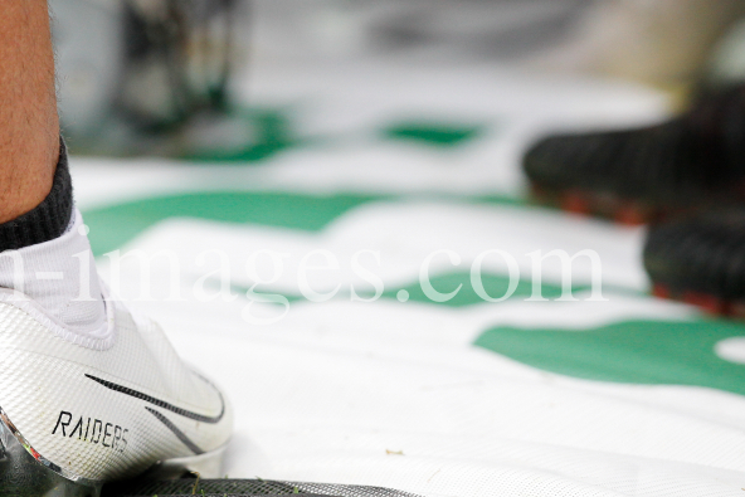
Relative to the camera, the black sock at (9, 229) sits at a depth of 735 mm.
The depth of the white ankle sock at (39, 281) is 747 mm.
From the textured white shoe upper at (68, 374) to the black sock at (9, 229) it is 78 mm.
